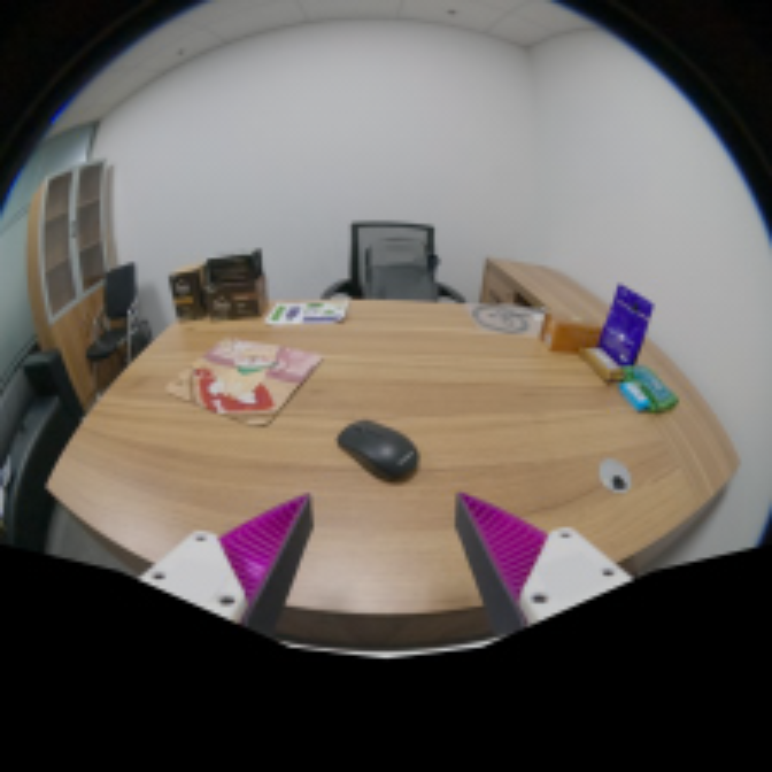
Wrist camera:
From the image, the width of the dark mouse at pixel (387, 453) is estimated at 5.9 centimeters.
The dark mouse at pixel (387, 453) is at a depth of 34.2 centimeters.
